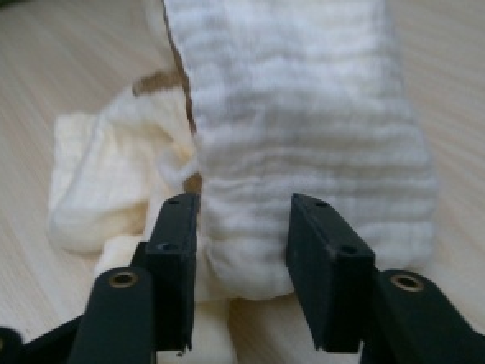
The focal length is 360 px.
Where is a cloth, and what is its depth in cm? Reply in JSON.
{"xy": [290, 101], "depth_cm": 8.5}
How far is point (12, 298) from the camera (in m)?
0.142
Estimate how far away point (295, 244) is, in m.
0.088
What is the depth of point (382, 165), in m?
0.097
